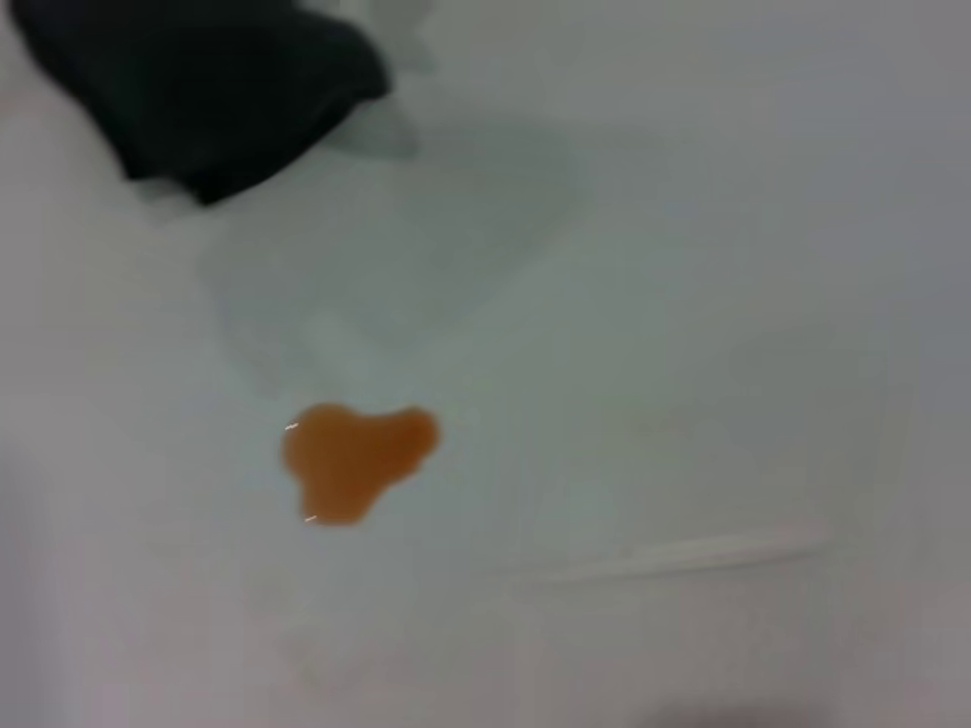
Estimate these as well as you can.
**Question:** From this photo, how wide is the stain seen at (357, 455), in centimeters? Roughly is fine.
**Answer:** About 4 centimeters, judging by the image.

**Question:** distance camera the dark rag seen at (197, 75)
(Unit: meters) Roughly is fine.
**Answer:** 0.29 meters, roughly.

